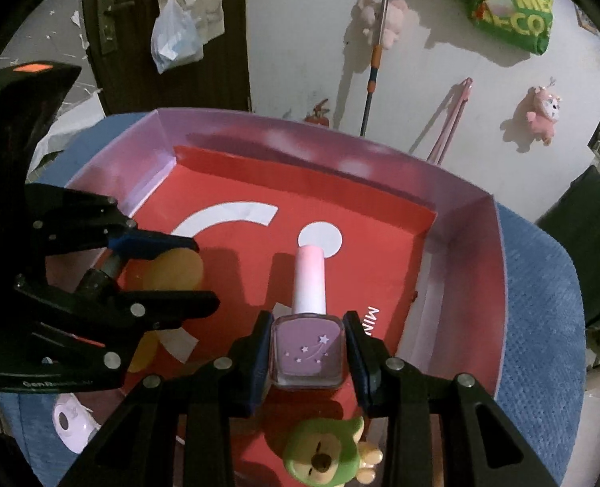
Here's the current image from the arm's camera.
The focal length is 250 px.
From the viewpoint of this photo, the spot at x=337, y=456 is 3.0 in away.
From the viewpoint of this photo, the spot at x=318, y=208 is 7.7 in away.
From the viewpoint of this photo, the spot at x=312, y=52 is 35.0 in away.
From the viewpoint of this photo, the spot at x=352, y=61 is 33.6 in away.
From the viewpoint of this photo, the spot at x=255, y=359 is 3.2 in away.
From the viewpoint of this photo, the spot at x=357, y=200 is 7.2 in away.
